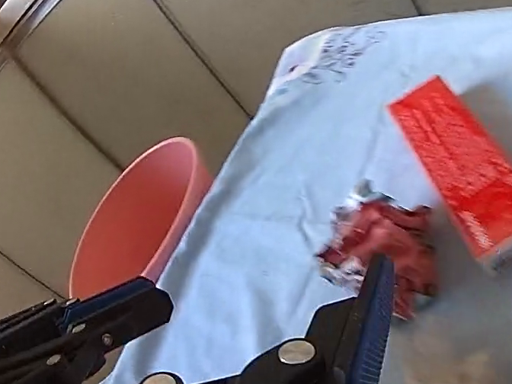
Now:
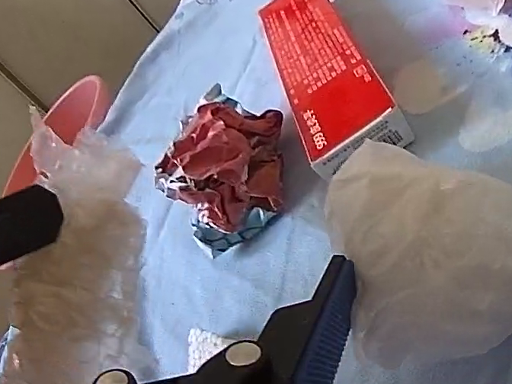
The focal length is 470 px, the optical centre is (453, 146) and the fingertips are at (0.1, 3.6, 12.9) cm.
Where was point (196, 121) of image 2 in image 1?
[361, 217]
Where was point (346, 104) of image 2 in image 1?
[502, 208]
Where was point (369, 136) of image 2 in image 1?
out of view
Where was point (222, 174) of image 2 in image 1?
[400, 269]
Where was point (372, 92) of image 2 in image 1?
out of view
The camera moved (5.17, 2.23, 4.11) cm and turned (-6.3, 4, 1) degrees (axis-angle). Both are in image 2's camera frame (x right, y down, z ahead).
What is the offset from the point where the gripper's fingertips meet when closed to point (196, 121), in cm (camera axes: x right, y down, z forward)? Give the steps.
Match in image 1: (361, 217)
Lens distortion: too large to triangulate
Depth by eye ≈ 18.7 cm
Right of the camera ≈ -11.4 cm
Down from the camera ≈ -1.1 cm
Offset = (right, down, depth) - fingertips = (-11.4, -1.1, 18.7) - (0.1, 3.6, 12.9) = (-11.5, -4.7, 5.8) cm
Between the fingers? no
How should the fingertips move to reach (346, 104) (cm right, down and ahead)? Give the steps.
Match in image 1: (502, 208)
Lens distortion: small
Without the rotation = (502, 208) rotated by (6.3, -4, -1) degrees = (469, 155)
Shift in x = 469 - 346 = 123 px
Pixels from centre = 469 - 453 = 16 px
Depth = (focal length * move right - pixels from centre * move ahead) / shift = (470 * 5.17 - 16 * 4.11) / 123 = (2429.9 - 65.76) / 123 = 2364.14 / 123 = 19.2 cm
Right of the camera ≈ -4.5 cm
Down from the camera ≈ -1.8 cm
Offset = (right, down, depth) - fingertips = (-4.5, -1.8, 19.2) - (0.1, 3.6, 12.9) = (-4.6, -5.4, 6.3) cm
Between the fingers? no
